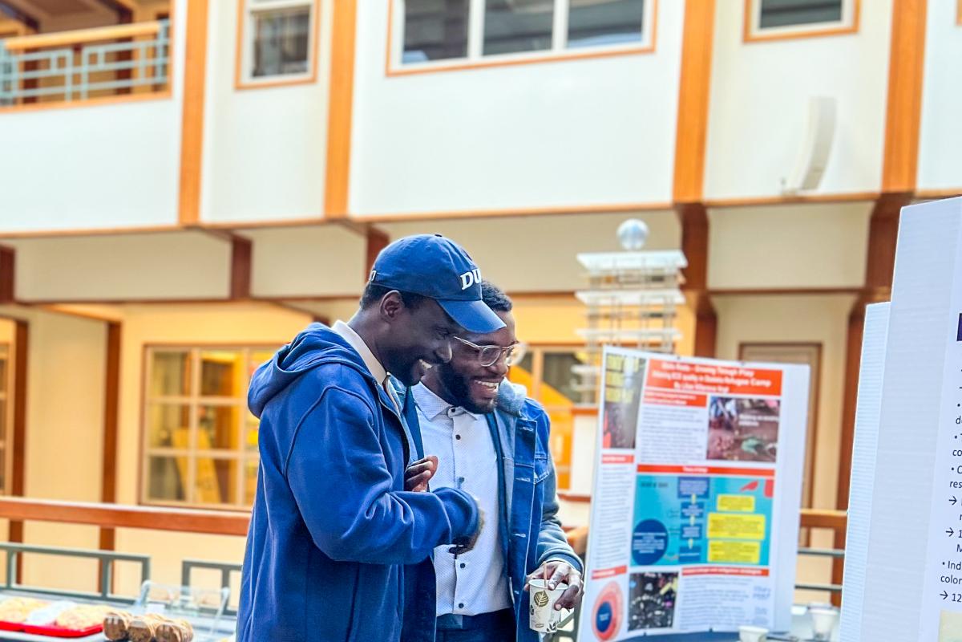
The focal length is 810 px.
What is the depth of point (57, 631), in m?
2.383
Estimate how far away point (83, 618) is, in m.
2.486
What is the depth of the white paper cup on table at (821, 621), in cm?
283.4
